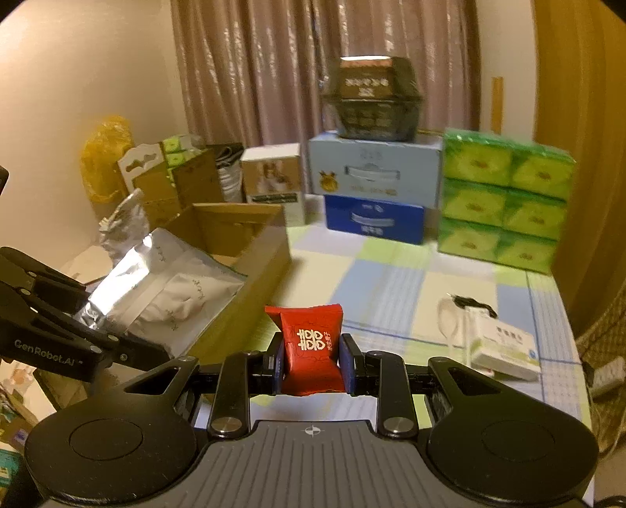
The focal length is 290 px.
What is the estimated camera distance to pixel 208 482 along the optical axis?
1.56 inches

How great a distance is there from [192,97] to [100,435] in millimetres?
2169

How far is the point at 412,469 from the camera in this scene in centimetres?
4.3

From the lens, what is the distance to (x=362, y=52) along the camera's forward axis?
3.867 feet

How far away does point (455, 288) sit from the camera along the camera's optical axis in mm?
490

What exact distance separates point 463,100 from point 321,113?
756 mm

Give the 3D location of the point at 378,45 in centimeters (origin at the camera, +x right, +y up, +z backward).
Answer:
(33.9, 114.3, -113.8)

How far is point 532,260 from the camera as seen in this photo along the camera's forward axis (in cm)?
47.6

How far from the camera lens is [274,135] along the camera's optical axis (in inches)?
64.08

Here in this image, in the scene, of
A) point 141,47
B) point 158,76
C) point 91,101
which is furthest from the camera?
point 158,76

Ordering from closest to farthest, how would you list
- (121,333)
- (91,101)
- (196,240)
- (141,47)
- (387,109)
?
(121,333), (387,109), (196,240), (91,101), (141,47)

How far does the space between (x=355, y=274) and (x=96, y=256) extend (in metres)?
1.490

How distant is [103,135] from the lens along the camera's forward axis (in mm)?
1172

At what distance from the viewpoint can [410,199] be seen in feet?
1.839

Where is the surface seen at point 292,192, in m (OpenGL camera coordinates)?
(-0.046, 0.181, -0.660)

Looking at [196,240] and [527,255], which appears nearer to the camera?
[527,255]

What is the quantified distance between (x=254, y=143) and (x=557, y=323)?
172.8 cm

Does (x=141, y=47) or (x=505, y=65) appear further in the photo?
(x=141, y=47)

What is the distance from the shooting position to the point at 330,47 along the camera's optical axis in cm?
118.9

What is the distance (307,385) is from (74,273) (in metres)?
1.661

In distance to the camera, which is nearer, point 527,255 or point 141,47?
point 527,255

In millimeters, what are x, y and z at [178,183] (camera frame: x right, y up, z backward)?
(-597, 388, -1168)

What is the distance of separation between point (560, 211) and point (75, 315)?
0.689m
